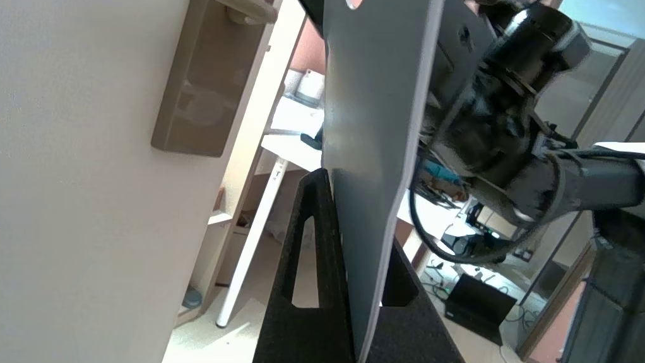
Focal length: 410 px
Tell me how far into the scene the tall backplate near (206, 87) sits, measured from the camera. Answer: Around 14.9 inches.
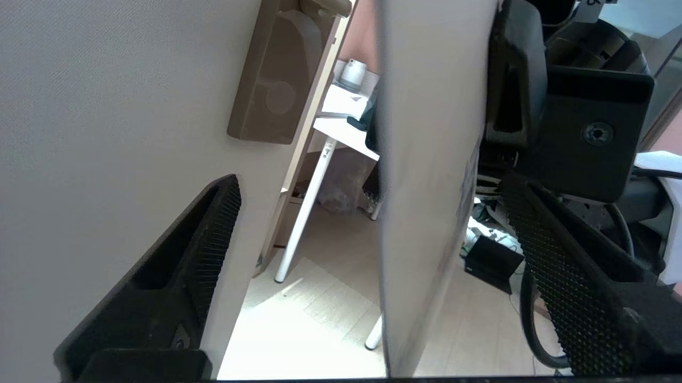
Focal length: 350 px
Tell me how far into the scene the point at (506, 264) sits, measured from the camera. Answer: Around 84.8 inches.
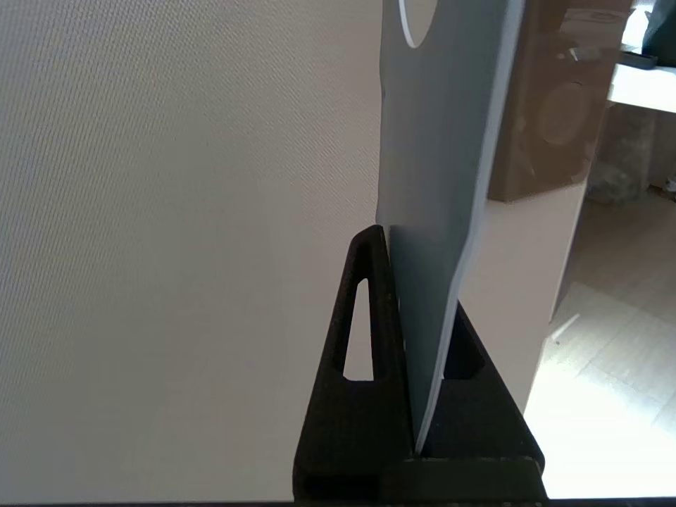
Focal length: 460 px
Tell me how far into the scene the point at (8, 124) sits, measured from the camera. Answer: Around 6.7 inches.
